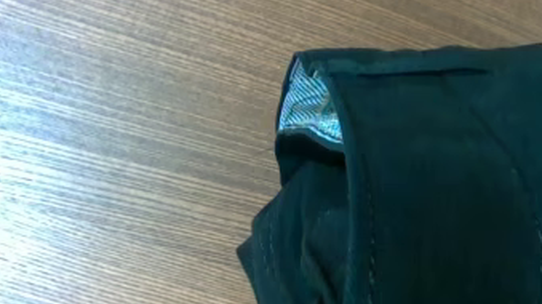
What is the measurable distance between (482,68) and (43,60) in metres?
0.231

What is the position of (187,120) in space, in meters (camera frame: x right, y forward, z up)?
(-0.045, 0.300, 0.018)

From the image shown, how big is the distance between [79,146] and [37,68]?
0.158 feet

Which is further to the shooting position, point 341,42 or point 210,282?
point 341,42

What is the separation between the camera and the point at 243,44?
31.3cm

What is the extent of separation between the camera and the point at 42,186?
285mm

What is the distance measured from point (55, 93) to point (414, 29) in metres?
0.216

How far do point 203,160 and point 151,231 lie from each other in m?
0.046

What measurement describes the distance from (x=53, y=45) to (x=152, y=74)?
53 mm

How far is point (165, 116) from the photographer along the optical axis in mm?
300

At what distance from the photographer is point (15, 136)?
0.289 m

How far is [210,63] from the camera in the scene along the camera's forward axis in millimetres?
309

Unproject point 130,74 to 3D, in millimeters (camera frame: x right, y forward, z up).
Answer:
(-76, 302, 43)

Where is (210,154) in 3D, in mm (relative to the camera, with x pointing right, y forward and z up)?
(-32, 298, -1)

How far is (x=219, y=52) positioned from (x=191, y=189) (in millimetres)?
82

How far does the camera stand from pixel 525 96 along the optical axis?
0.247m

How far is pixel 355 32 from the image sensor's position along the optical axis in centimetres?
32.4

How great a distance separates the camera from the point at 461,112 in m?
0.243

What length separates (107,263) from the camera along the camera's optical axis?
28.1 cm

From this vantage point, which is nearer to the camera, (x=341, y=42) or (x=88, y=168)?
(x=88, y=168)
